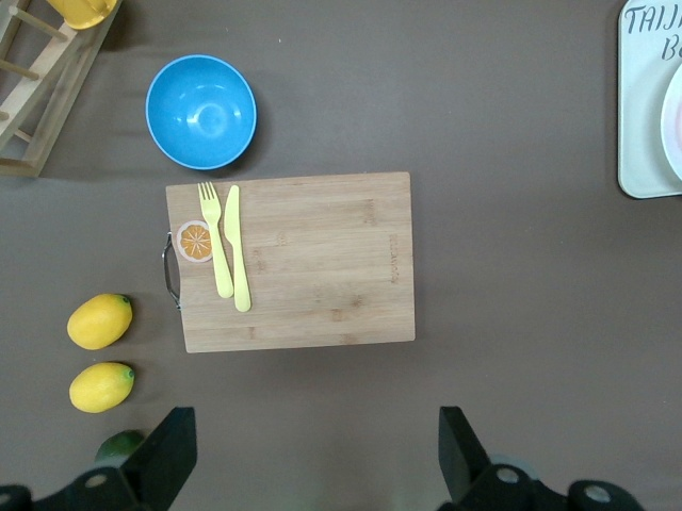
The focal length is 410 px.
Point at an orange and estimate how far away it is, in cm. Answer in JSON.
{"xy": [193, 238], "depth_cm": 56.0}
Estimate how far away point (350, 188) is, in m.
0.556
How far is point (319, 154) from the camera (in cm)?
56.1
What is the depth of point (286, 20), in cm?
53.3
